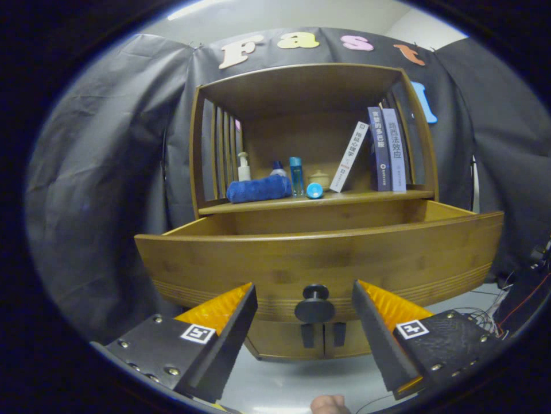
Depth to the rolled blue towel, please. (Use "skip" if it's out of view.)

Around 481 mm.

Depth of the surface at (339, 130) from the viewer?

The surface at (339, 130) sits about 660 mm away.

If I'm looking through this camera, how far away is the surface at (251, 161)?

It's roughly 745 mm from the lens.

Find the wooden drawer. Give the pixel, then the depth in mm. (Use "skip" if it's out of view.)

(323, 258), 155 mm

